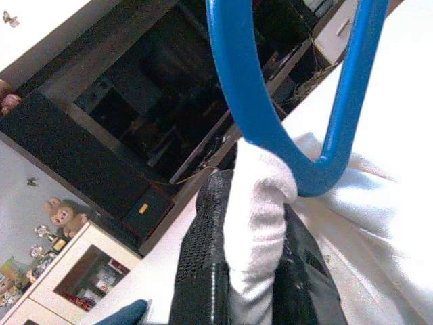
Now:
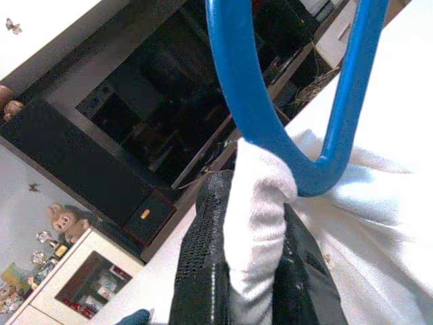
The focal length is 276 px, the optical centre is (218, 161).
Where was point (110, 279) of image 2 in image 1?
[108, 273]
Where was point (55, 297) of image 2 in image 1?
[54, 290]
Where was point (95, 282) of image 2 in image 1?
[94, 276]
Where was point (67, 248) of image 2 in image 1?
[65, 242]
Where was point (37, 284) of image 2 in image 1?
[36, 278]
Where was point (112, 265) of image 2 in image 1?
[110, 259]
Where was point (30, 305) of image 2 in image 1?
[28, 298]
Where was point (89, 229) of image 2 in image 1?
[87, 223]
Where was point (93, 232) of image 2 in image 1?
[91, 226]
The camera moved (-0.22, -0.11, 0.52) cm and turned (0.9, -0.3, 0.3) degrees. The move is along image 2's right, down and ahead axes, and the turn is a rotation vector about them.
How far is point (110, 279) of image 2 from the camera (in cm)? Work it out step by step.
Same point in image 1: (108, 273)
Lens distortion: small
With the camera's turn undone = (108, 273) rotated by (-0.9, 0.3, -0.3) degrees = (110, 278)
Shift in y = 278 - 279 = -1 px, too small to triangulate
Estimated depth ≈ 119.2 cm
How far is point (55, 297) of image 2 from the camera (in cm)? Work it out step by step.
Same point in image 1: (54, 290)
Lens distortion: small
With the camera's turn undone = (54, 290) rotated by (-0.9, 0.3, -0.3) degrees = (55, 296)
Shift in y = 296 - 297 = -1 px, too small to triangulate
Estimated depth ≈ 108.2 cm
